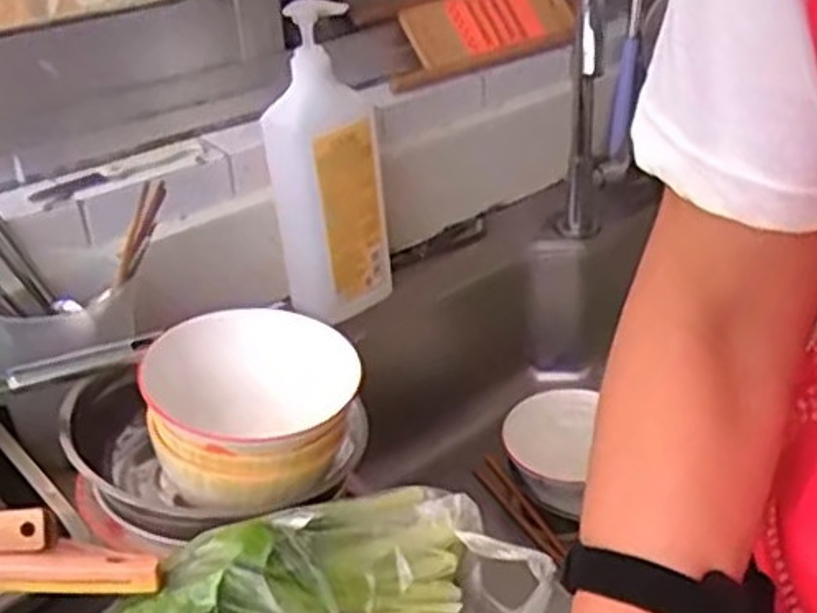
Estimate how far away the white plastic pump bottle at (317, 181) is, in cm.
91.2
